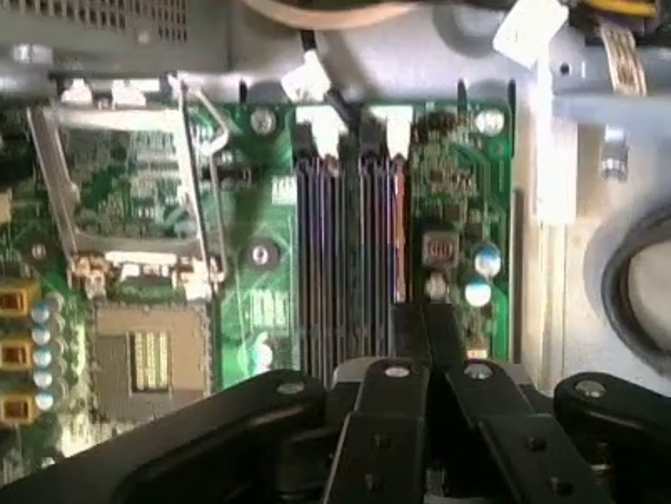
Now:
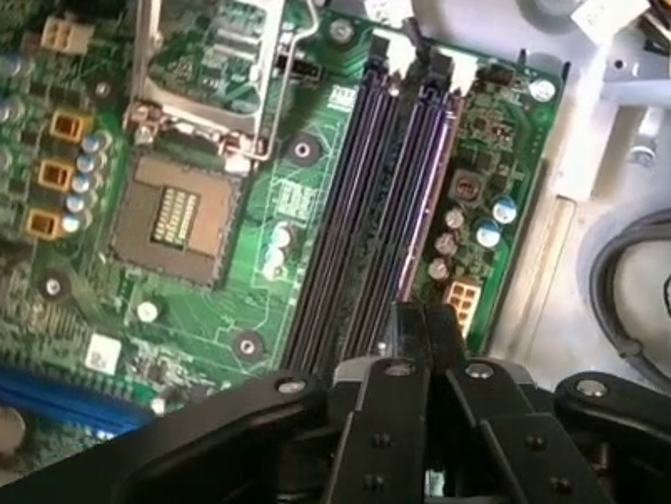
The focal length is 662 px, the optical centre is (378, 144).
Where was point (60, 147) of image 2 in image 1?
[13, 323]
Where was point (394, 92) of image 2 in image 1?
[334, 172]
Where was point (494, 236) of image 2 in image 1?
[485, 289]
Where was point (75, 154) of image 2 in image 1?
[30, 326]
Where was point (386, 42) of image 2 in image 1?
[307, 126]
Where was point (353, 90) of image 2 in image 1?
[292, 180]
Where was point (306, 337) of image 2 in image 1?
hidden
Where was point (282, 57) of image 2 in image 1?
[206, 170]
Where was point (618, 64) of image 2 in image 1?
[564, 69]
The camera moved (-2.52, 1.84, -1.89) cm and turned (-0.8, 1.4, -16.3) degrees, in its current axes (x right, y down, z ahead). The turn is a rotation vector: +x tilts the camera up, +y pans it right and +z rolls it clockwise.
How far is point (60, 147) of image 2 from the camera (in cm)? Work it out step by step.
Match in image 1: (13, 323)
Lens distortion: small
Corrected for the turn = (13, 323) rotated by (0.8, -1.4, 16.3) degrees = (-42, 203)
Shift in x = -42 - 60 = -102 px
Pixels from centre = -42 - 378 = -420 px
Depth = (focal length * move right - pixels from centre * move ahead) / shift = (662 * (-2.52) - (-420) * (-1.89)) / (-102) = (-1668.24 - 793.8) / (-102) = -2462.04 / (-102) = 24.1 cm
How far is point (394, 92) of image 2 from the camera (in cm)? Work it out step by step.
Match in image 1: (334, 172)
Lens distortion: small
Corrected for the turn = (334, 172) rotated by (0.8, -1.4, 16.3) degrees = (313, 147)
Shift in x = 313 - 394 = -81 px
Pixels from centre = 313 - 378 = -65 px
Depth = (focal length * move right - pixels from centre * move ahead) / shift = (662 * (-2.52) - (-65) * (-1.89)) / (-81) = (-1668.24 - 122.85) / (-81) = -1791.09 / (-81) = 22.1 cm
